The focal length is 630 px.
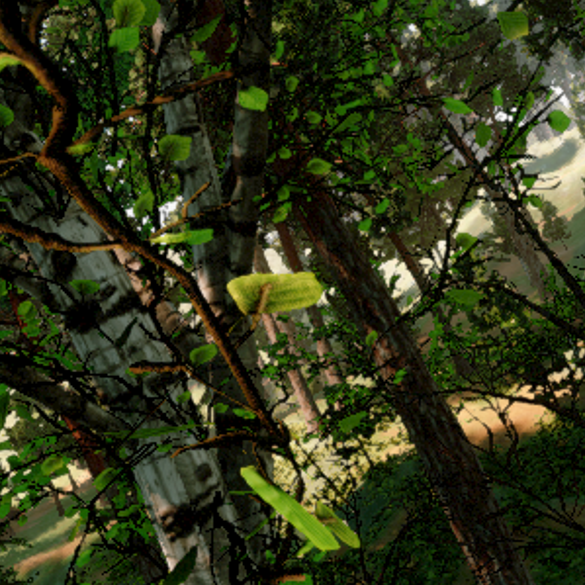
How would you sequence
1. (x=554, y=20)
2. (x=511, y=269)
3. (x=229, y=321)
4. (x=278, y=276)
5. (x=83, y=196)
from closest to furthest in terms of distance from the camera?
(x=83, y=196) → (x=278, y=276) → (x=229, y=321) → (x=554, y=20) → (x=511, y=269)

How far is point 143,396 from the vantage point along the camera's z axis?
4.06 metres

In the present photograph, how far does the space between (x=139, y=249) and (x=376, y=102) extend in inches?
1301

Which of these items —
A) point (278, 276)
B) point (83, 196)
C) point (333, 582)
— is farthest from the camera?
point (333, 582)

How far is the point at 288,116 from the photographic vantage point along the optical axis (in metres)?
6.50

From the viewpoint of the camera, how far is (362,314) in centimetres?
1067

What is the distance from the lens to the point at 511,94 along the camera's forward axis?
172 feet

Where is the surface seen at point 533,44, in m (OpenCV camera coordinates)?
(12.63, -13.16, 32.02)

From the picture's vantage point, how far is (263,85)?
3.97 m

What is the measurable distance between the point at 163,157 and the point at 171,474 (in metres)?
2.05

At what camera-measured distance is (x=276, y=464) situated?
3503 cm

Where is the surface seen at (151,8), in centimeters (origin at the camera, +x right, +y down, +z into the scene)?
(-73, -147, 315)

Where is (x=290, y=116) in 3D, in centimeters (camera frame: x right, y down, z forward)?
(-2, -188, 651)

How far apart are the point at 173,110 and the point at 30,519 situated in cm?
6245

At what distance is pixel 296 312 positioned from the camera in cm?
7903

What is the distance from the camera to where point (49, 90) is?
2.47ft

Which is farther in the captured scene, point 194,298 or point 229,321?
point 229,321

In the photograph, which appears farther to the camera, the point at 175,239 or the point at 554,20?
the point at 554,20

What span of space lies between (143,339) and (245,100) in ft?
6.61

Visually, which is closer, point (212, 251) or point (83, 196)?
point (83, 196)

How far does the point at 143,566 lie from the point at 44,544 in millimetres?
33288

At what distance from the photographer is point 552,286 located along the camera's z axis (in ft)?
66.6

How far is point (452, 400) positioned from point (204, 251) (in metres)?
26.8
